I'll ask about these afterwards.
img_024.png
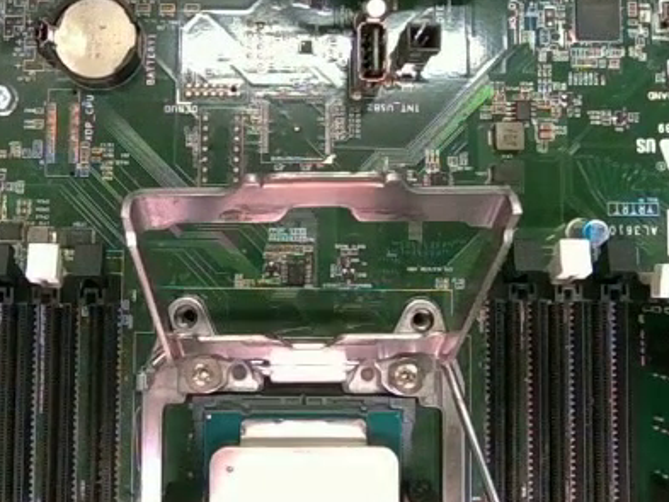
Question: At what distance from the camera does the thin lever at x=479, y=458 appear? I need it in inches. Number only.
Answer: 6.4

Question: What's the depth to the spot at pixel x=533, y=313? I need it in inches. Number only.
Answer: 6.4

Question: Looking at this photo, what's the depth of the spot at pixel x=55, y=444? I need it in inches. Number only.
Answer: 6.0

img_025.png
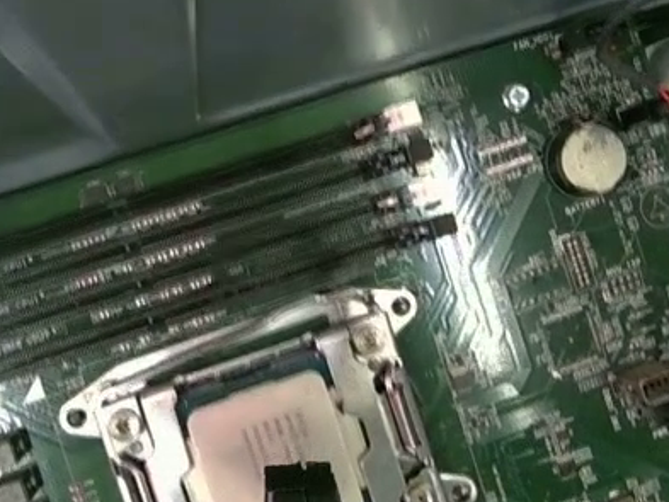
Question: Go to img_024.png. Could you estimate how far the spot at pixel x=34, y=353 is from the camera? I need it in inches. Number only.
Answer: 6.0

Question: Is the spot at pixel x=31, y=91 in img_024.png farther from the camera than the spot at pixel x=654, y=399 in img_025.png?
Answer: No

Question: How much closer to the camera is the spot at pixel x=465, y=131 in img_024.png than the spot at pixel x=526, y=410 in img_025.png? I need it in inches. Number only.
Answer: 1.4

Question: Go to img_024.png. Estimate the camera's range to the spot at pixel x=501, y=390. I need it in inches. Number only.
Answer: 6.4

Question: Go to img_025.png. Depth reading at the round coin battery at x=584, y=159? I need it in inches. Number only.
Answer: 7.9

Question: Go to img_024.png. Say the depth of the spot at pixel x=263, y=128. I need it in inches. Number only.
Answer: 6.4

